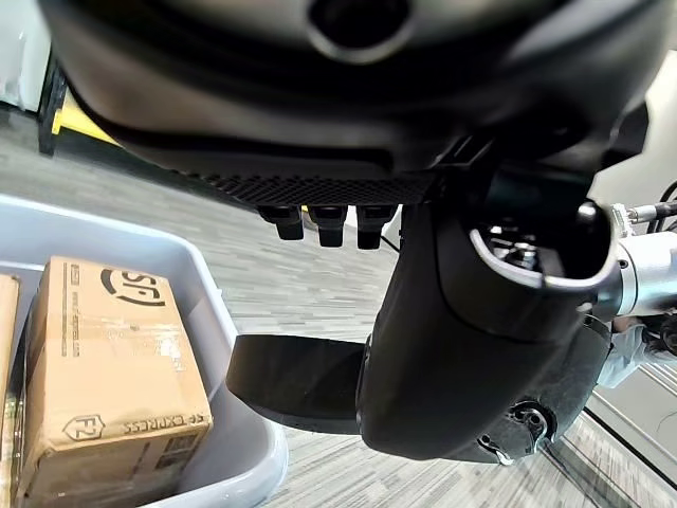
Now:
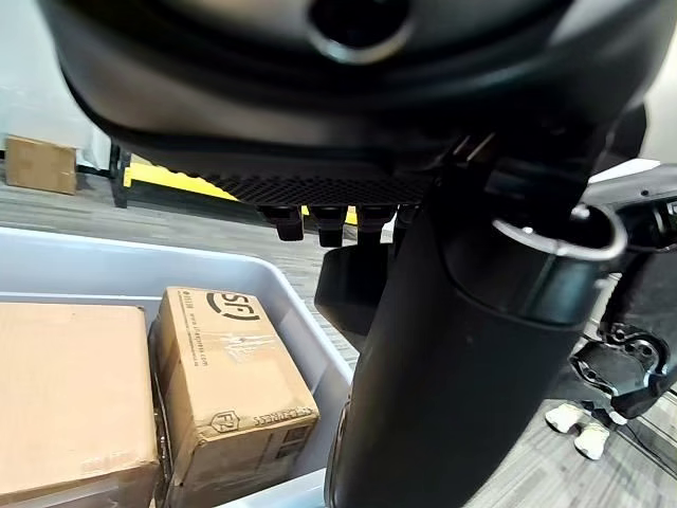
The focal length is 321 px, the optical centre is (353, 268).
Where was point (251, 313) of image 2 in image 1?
[155, 298]
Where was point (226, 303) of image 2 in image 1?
[126, 283]
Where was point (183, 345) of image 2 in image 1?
[52, 330]
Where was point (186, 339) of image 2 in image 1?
[59, 322]
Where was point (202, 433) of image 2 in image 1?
[50, 440]
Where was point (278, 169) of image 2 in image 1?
on the gripper
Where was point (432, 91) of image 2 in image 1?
on the gripper
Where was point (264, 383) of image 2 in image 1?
[150, 383]
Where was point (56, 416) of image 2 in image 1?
out of view
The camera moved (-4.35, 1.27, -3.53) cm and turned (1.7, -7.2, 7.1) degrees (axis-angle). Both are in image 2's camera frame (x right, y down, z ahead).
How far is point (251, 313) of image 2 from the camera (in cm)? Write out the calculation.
Match in image 1: (155, 298)
Lens distortion: small
With the camera's turn undone = (155, 298) rotated by (-1.7, 7.2, -7.1) degrees = (212, 326)
Parallax in x = 212 - 251 = -39 px
Pixels from centre = 212 - 353 = -141 px
Depth = (focal length × move right - pixels from centre × move ahead) / parallax = (321 × (-4.35) - (-141) × (-3.53)) / (-39) = (-1396.35 - 497.73) / (-39) = -1894.08 / (-39) = 48.6 cm
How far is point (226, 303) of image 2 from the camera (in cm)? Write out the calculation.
Match in image 1: (126, 283)
Lens distortion: small
With the camera's turn undone = (126, 283) rotated by (-1.7, 7.2, -7.1) degrees = (185, 315)
Parallax in x = 185 - 226 = -41 px
Pixels from centre = 185 - 353 = -168 px
Depth = (focal length × move right - pixels from centre × move ahead) / parallax = (321 × (-4.35) - (-168) × (-3.53)) / (-41) = (-1396.35 - 593.04) / (-41) = -1989.39 / (-41) = 48.5 cm
